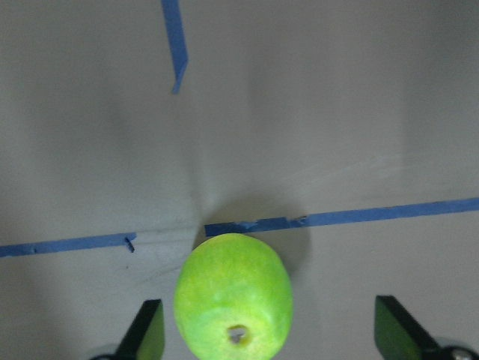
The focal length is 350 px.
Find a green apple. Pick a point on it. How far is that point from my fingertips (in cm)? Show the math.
Where the fingertips would meet: at (266, 305), depth ≈ 16.0 cm
Green apple: at (233, 294), depth ≈ 20.0 cm
Ahead = object depth − fingertip depth = 20.0 − 16.0 = 4.0 cm
Right of the fingertips ≈ -1.6 cm
Down from the fingertips ≈ 0.8 cm
Straight-line distance = √(ahead² + right² + down²) = √(4.0² + (-1.6)² + 0.8²) = 4.4 cm
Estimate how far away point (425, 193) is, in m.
0.235
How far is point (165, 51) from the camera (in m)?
0.209
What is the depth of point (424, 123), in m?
0.218
